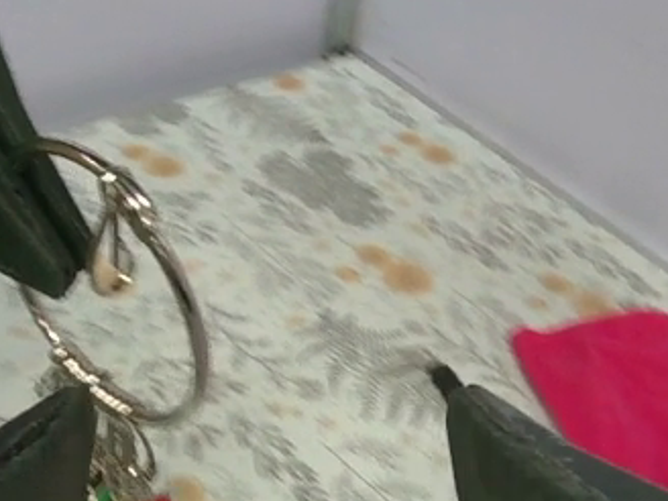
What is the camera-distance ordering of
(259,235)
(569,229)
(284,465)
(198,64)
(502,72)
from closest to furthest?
(284,465) < (259,235) < (569,229) < (502,72) < (198,64)

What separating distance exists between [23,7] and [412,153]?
0.44m

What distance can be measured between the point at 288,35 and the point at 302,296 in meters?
0.49

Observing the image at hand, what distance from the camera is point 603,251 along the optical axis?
806 millimetres

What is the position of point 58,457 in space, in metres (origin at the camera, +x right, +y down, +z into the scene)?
(-0.044, 0.033, 0.122)

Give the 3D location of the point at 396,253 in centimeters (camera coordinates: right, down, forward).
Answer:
(5.7, 0.4, 76.0)

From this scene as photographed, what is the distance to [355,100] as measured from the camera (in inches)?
38.29

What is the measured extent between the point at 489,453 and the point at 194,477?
17.72 inches

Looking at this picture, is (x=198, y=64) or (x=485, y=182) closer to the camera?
(x=485, y=182)

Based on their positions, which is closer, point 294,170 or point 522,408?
point 522,408

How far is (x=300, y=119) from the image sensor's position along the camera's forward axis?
3.042 feet

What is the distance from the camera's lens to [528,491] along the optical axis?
0.11 meters

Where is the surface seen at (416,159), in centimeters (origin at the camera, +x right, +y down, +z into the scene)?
(8.9, -9.8, 89.2)

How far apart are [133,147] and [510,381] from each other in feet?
1.50

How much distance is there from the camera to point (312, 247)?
75.2cm

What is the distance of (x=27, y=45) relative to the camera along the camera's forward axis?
84.5cm

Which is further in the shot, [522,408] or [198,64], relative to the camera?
[198,64]

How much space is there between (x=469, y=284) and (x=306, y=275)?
0.15 m

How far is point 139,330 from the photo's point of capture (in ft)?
2.10

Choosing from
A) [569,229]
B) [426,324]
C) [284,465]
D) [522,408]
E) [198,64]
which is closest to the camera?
[284,465]

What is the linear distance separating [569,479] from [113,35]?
897 millimetres

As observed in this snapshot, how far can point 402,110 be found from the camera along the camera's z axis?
0.97 m

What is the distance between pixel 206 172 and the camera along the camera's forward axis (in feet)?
2.69
